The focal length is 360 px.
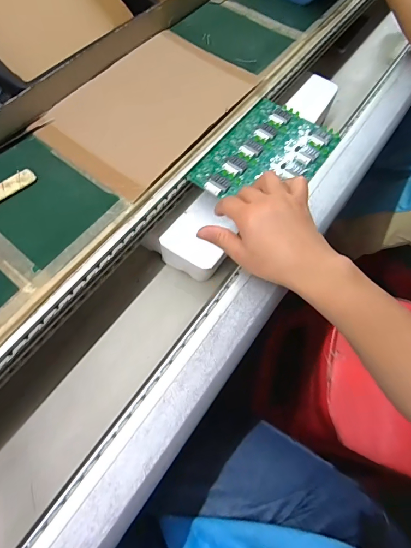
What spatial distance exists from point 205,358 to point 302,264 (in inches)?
4.90

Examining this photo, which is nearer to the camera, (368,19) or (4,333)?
(4,333)

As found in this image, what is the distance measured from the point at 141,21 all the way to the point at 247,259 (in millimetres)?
400

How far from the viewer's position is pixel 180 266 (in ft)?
1.622

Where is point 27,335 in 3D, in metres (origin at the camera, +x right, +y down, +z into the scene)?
(-0.175, 0.057, 0.359)

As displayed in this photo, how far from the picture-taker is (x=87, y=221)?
0.398 meters

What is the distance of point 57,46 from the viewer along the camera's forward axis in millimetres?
516

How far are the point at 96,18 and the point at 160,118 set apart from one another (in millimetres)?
291

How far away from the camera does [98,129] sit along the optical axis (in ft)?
1.485

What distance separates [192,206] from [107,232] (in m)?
0.137

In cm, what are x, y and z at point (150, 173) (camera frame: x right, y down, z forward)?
(-6.7, -12.4, 41.7)

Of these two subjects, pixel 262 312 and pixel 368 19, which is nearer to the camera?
pixel 262 312

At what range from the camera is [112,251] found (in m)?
0.397

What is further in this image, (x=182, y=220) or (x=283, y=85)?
(x=283, y=85)

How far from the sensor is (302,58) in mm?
542

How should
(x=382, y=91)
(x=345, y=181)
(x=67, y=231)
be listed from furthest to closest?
(x=382, y=91) > (x=345, y=181) > (x=67, y=231)

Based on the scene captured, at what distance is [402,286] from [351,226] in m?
0.491

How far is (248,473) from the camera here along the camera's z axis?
1.537ft

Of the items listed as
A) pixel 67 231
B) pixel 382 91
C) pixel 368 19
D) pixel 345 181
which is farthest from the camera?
pixel 368 19

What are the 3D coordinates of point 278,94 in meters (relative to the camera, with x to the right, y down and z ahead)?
(0.115, -0.285, 0.530)

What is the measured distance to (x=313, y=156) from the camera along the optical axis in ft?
1.477

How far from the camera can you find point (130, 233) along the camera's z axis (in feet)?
1.330

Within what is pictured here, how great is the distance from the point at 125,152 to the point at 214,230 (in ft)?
0.541
